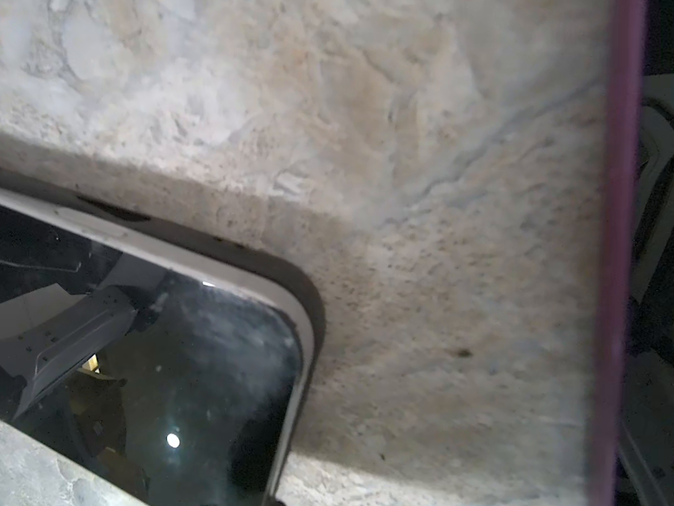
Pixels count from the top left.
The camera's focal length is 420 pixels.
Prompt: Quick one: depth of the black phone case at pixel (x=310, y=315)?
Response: 3.4 in.

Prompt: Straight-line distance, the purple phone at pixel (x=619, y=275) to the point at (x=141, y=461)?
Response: 4.2 in.

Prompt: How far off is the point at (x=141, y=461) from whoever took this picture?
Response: 3.9 in.

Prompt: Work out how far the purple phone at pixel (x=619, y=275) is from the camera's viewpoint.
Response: 3.0 in.

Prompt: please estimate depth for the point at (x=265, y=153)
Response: 3.3 in.

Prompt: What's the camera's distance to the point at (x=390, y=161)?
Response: 3.2 in.

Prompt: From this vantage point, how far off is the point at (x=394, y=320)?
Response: 3.6 in.

